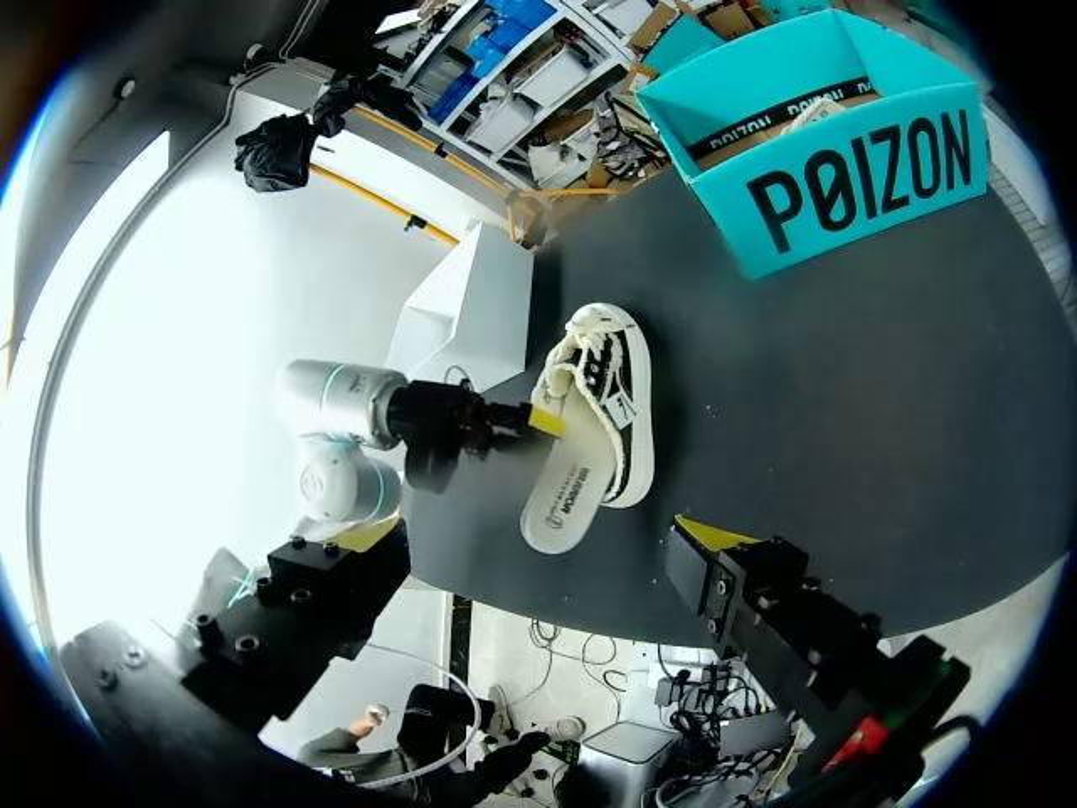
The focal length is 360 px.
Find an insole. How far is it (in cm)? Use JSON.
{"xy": [581, 463], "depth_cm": 33.1}
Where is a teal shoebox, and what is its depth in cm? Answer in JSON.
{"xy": [813, 209], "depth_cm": 22.0}
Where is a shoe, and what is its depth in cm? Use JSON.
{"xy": [599, 357], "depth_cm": 37.2}
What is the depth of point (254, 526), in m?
1.096
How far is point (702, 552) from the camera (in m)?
0.080
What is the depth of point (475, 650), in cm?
151.8
